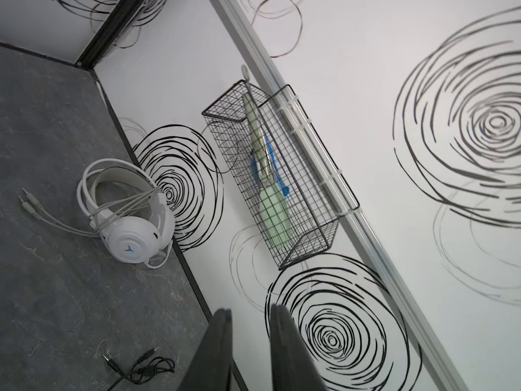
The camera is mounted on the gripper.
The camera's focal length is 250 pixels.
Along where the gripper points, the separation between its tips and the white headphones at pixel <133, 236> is 12.0 in.
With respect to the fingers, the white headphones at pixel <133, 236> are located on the left.
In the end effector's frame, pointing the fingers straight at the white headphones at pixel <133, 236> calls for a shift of 8.2 in left and 8.6 in down.
